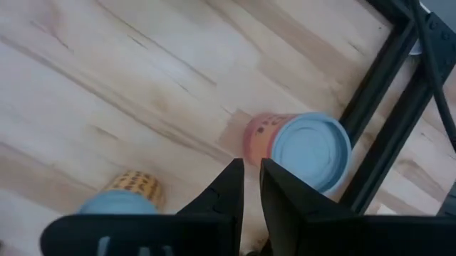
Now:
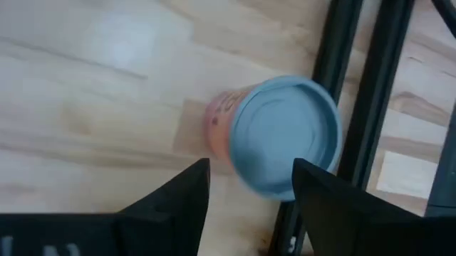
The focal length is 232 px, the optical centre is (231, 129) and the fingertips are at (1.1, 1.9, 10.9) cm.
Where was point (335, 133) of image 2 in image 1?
[344, 165]
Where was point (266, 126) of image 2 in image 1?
[298, 142]
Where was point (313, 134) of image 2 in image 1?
[329, 160]
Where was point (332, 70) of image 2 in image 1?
[355, 121]
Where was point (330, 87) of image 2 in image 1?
[349, 134]
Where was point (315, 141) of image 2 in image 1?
[328, 165]
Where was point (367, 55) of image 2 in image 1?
[385, 121]
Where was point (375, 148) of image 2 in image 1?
[375, 192]
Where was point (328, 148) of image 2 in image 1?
[335, 175]
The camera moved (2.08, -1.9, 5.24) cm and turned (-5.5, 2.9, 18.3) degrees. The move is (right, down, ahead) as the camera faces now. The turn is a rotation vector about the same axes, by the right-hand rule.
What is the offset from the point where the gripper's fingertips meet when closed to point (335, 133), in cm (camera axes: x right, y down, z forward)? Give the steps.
In image 1: (344, 165)
Lens distortion: small
Corrected for the turn = (344, 165) rotated by (5.5, -2.9, -18.3) degrees = (332, 108)
Disparity in y = 108 - 133 = -25 px
Pixels from centre = 108 - 129 = -21 px
Depth = (focal length * move down - pixels from centre * move ahead) / disparity = (232 * (-1.9) - (-21) * 5.24) / (-25) = (-440.8 - (-110.04)) / (-25) = -330.76 / (-25) = 13.2 cm
Right of the camera = (x - centre x) * depth / focal length = (335 - 231) * 13.2 / 232 = 5.9 cm
Down from the camera = (y - centre y) * depth / focal length = (133 - 129) * 13.2 / 232 = 0.2 cm
Offset = (right, down, depth) - fingertips = (5.9, 0.2, 13.2) - (1.1, 1.9, 10.9) = (4.8, -1.7, 2.3) cm
Between the fingers? no
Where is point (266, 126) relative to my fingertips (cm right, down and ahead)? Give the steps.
In image 1: (298, 142)
Lens distortion: small
Corrected for the turn = (298, 142) rotated by (5.5, -2.9, -18.3) degrees = (283, 100)
Disparity in y = 100 - 126 = -26 px
Pixels from centre = 100 - 129 = -29 px
Depth = (focal length * move down - pixels from centre * move ahead) / disparity = (232 * (-1.9) - (-29) * 5.24) / (-26) = (-440.8 - (-151.96)) / (-26) = -288.84 / (-26) = 11.1 cm
Right of the camera = (x - centre x) * depth / focal length = (266 - 231) * 11.1 / 232 = 1.7 cm
Down from the camera = (y - centre y) * depth / focal length = (126 - 129) * 11.1 / 232 = -0.1 cm
Offset = (right, down, depth) - fingertips = (1.7, -0.1, 11.1) - (1.1, 1.9, 10.9) = (0.6, -2.0, 0.2) cm
Between the fingers? maybe
